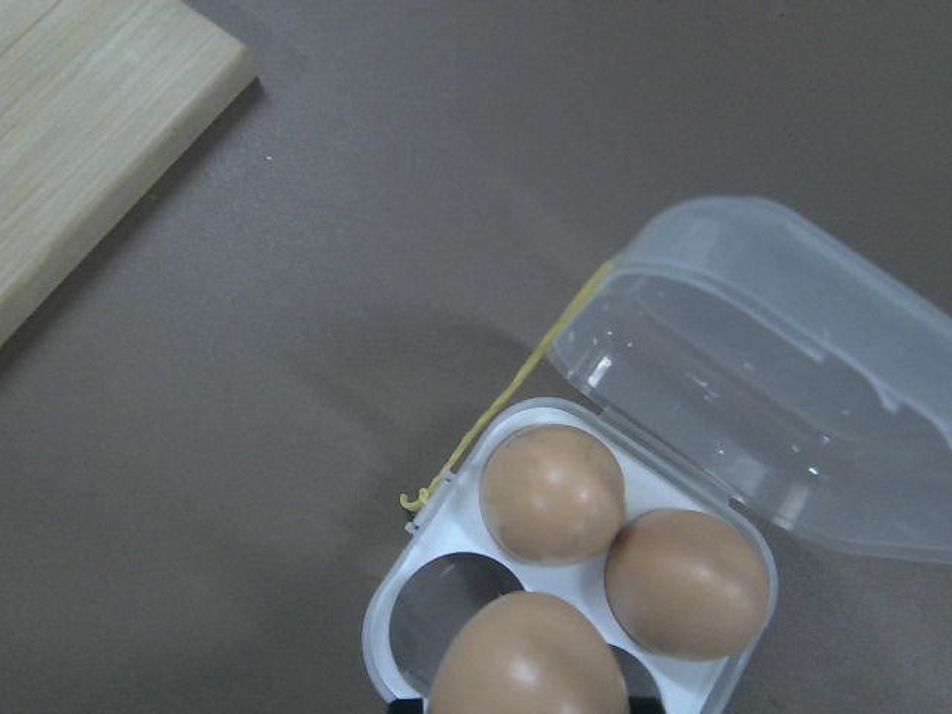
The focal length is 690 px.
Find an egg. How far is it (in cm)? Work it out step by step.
Pixel: (527, 655)
Edge pixels: (446, 653), (610, 653)
Size in pixels = 610 - 446 = 164 px
Real size ≈ 3.3 cm
Distance from the camera = focal length * real size / size in pixels = 690 * 3.3 / 164 = 13.9 cm
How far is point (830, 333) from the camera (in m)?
0.12
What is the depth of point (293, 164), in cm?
26.2
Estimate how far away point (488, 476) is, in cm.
20.4
